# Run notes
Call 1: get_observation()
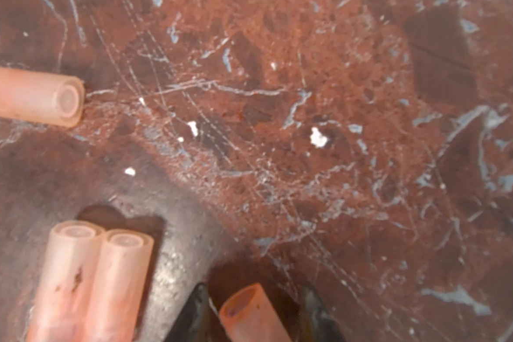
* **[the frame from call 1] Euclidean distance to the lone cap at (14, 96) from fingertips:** 9.2 centimetres
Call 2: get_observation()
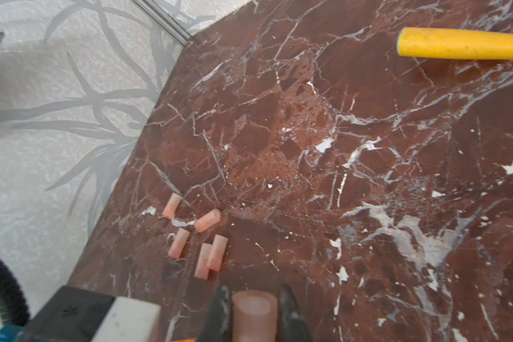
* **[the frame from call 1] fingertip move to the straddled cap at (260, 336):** 0.5 centimetres right, then 1.3 centimetres down, then 0.4 centimetres back
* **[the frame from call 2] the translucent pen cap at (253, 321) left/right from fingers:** 0.2 centimetres right
